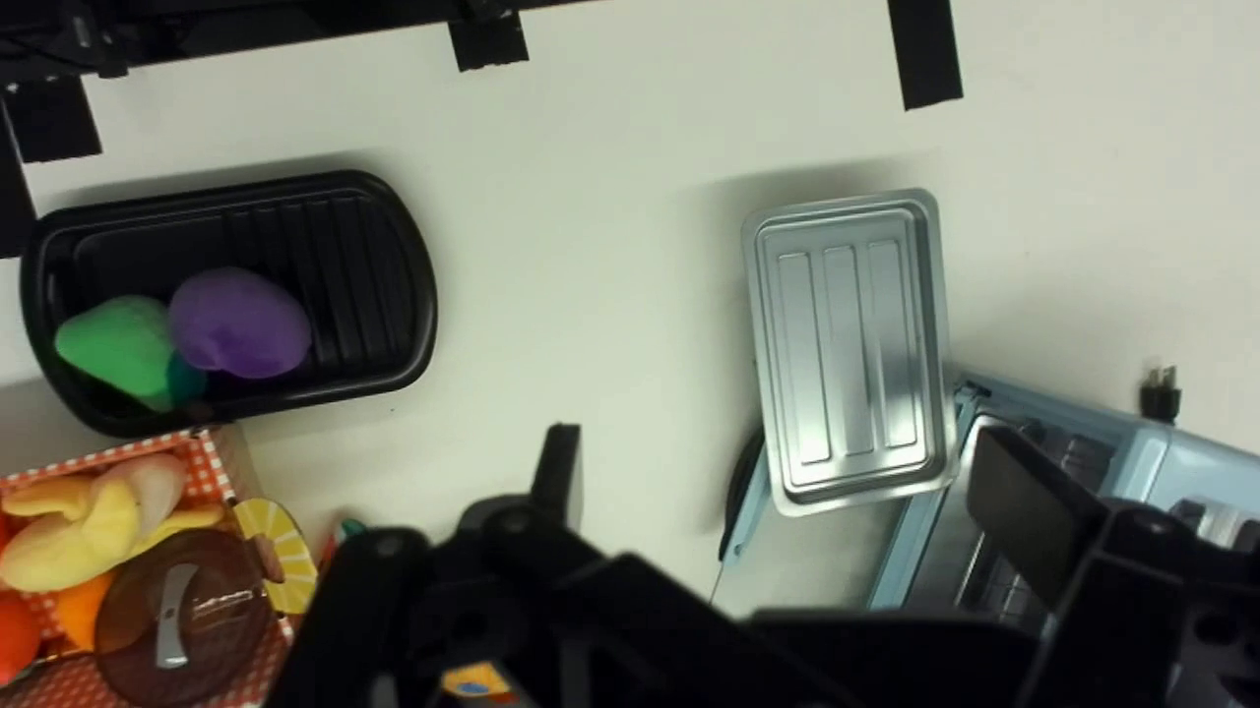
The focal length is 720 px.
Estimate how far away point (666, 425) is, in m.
0.570
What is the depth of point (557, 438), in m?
0.149
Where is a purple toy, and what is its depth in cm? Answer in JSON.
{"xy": [238, 323], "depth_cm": 45.2}
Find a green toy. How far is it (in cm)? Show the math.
Pixel: (123, 345)
Edge pixels: (97, 306), (159, 411)
Apparent size = sqrt((159 - 97)**2 + (411 - 306)**2) = 122 px
Real size ~ 7.4 cm
Distance from the camera = focal length * real size / apparent size = 720 * 7.4 / 122 = 43.7 cm
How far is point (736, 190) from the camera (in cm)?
54.8
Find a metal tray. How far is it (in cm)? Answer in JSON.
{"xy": [851, 345], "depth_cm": 53.4}
